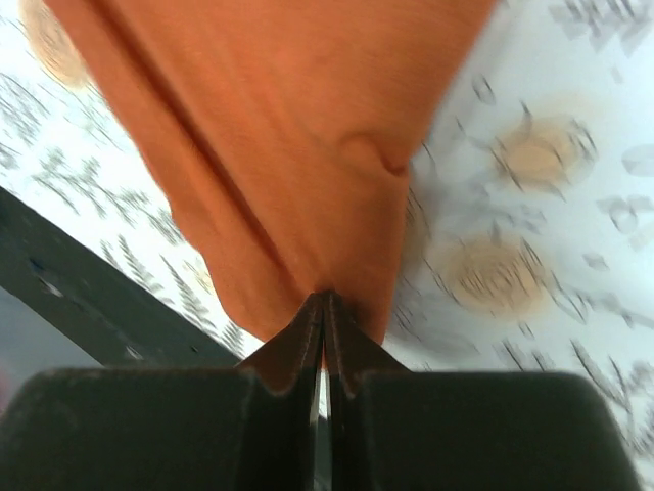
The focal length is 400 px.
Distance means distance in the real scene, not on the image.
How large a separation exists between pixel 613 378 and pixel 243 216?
0.134 meters

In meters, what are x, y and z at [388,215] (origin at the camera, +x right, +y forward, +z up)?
(0.019, 0.124, 0.011)

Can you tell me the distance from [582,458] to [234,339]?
0.185 meters

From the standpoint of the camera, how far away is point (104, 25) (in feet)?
0.465

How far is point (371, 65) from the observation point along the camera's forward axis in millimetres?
106

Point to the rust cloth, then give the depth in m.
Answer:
(277, 134), 0.130 m

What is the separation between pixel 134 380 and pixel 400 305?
11.5 cm

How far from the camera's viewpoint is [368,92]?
0.358ft

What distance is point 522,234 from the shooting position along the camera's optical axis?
0.109 m

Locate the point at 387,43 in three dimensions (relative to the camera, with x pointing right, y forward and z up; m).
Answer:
(0.015, 0.101, 0.052)

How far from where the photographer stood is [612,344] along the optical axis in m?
0.111

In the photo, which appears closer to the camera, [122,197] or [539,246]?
[539,246]

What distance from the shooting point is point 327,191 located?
0.129m

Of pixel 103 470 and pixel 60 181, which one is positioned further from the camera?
pixel 60 181

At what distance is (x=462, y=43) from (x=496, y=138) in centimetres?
2.4

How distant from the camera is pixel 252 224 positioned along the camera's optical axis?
157mm

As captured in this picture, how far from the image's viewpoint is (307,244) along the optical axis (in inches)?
5.68
